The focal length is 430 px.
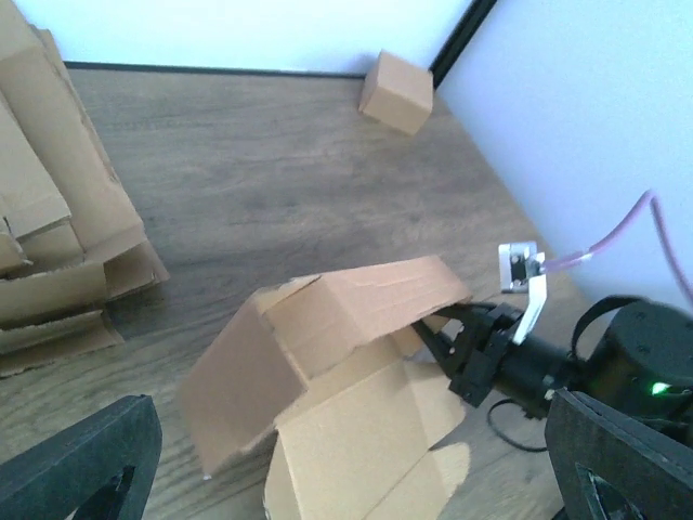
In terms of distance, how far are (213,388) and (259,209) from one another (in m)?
0.338

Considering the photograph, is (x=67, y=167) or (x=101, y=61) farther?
(x=101, y=61)

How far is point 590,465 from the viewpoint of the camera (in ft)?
0.259

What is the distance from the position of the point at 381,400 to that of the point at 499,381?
3.94 inches

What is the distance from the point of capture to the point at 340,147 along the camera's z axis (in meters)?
0.645

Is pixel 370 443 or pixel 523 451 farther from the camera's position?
pixel 523 451

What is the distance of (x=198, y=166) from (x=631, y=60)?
0.644 metres

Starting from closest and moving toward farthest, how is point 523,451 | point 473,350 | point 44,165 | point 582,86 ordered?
point 473,350 < point 44,165 < point 523,451 < point 582,86

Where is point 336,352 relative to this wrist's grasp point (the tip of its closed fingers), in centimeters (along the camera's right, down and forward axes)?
(-0.8, 1.1, 12.1)

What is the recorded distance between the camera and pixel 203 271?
44.7 cm

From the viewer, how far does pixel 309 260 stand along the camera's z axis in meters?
0.511

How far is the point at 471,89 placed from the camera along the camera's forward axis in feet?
2.820

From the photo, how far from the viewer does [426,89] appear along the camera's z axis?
720 mm

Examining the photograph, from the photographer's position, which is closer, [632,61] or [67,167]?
[67,167]

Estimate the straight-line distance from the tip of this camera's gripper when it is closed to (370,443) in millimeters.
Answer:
270

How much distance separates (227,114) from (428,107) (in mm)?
319

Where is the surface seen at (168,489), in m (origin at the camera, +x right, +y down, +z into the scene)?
(-0.146, 0.180, 0.336)

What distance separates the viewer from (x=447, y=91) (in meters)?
0.908

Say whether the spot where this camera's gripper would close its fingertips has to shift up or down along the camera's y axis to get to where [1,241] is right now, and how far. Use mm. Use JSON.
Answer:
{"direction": "up", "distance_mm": 52}

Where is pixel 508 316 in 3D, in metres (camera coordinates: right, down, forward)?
(0.132, 0.044, 0.355)

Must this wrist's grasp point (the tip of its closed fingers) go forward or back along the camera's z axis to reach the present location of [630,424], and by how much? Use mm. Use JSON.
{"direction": "back", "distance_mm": 22}

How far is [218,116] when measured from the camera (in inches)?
22.61

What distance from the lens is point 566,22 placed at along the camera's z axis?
68.9cm

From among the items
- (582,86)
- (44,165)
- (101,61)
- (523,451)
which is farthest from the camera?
(582,86)

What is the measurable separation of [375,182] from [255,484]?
431mm

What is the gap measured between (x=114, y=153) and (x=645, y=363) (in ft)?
1.743

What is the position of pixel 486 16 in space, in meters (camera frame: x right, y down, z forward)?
(0.258, -0.469, 0.798)
